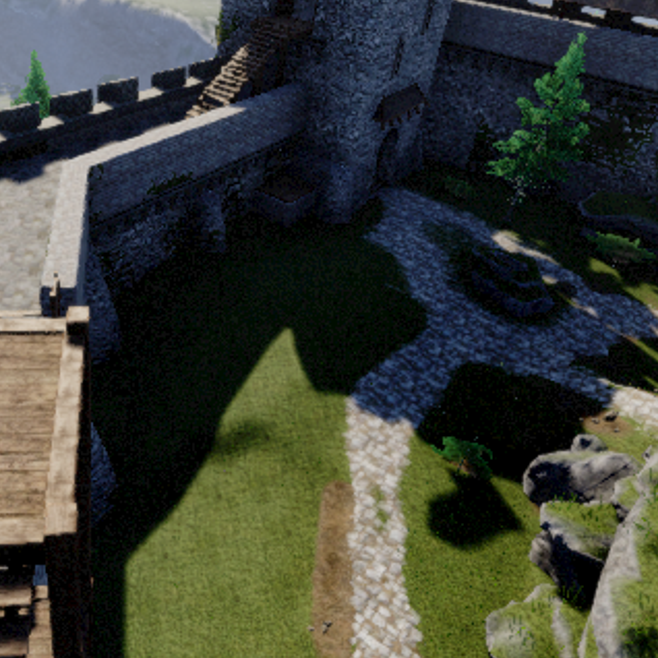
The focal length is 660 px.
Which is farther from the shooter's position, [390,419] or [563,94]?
[563,94]

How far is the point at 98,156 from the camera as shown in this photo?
24404mm

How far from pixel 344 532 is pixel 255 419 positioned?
5.69 meters

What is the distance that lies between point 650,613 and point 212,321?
737 inches

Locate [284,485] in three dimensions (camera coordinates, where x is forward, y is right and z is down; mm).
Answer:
(23536, -1687, 5337)

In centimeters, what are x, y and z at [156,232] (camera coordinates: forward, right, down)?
(3010, -818, -457)

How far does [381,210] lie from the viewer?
40599 mm

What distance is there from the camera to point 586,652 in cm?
1856

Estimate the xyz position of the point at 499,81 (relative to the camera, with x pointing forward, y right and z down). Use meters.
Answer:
(45.40, 10.86, -16.40)

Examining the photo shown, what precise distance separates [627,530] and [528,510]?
18.6 feet

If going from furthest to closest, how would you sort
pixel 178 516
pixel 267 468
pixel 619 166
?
pixel 619 166, pixel 267 468, pixel 178 516

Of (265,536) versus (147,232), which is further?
(147,232)

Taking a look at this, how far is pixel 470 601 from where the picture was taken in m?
20.5

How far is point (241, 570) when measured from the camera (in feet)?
68.8

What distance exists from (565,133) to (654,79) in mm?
8009

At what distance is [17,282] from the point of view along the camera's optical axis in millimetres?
18785

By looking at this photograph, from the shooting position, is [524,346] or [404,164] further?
[404,164]

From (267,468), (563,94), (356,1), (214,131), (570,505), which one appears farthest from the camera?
(563,94)

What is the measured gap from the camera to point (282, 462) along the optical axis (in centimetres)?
2420

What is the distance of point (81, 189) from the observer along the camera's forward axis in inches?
868

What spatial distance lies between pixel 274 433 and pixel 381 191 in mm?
22472

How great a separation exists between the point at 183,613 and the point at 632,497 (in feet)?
42.7

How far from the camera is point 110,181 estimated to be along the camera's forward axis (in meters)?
25.0
